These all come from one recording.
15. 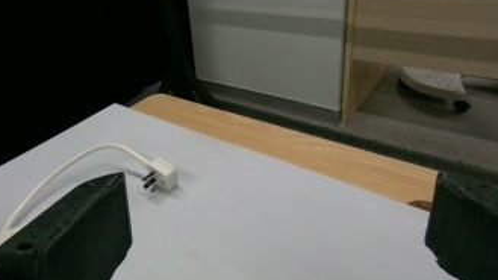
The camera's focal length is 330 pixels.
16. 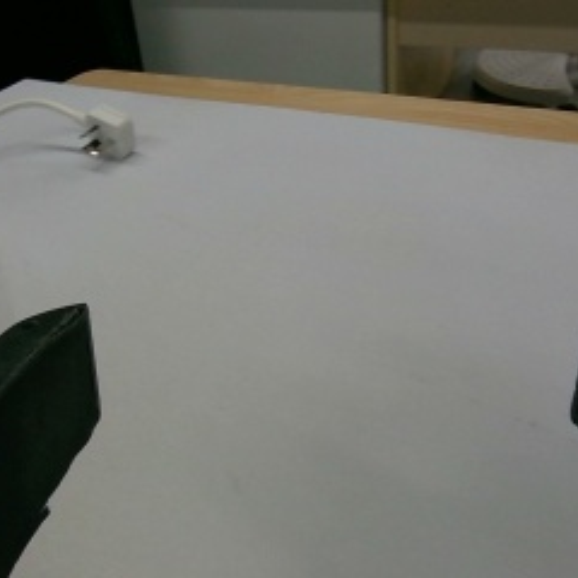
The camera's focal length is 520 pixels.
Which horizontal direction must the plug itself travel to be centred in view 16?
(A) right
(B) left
A
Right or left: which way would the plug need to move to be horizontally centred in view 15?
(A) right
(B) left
A
